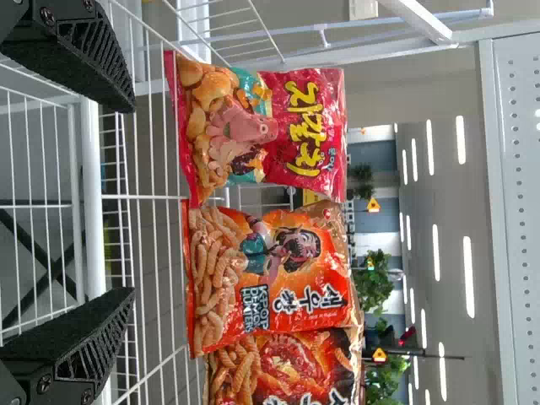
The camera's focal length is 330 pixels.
**Question:** distance from camera to the surface at 200,321? (in cm) Format: JSON
**Answer:** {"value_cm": 34.9}

**Question:** Out of the surface at 450,64 and the surface at 282,110, which is closer in? Format: JSON
**Answer:** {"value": "surface at 282,110"}

**Question:** How much distance separates the camera from the surface at 188,202? (in cm) Format: JSON
**Answer:** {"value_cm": 38.3}

